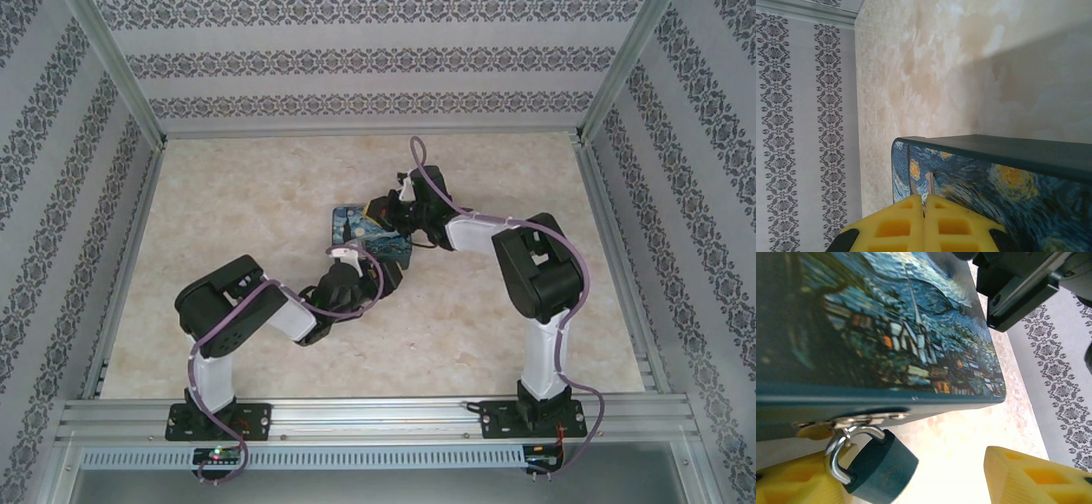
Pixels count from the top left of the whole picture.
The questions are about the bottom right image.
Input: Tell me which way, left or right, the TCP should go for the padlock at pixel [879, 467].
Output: Left
